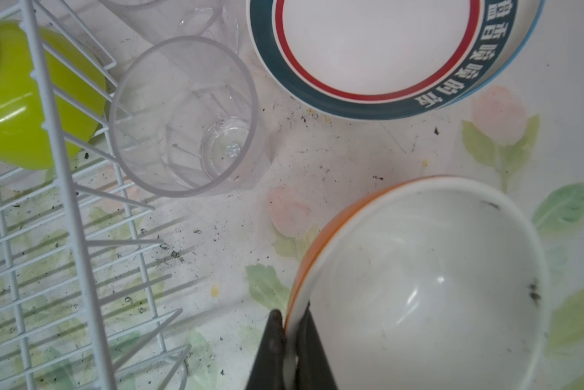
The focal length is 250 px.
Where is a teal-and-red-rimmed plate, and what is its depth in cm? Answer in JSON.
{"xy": [383, 31], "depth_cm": 18.3}
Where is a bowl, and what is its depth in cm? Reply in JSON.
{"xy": [423, 283], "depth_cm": 12.5}
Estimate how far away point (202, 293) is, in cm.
20.9
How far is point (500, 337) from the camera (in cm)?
11.0
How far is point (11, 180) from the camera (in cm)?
24.3
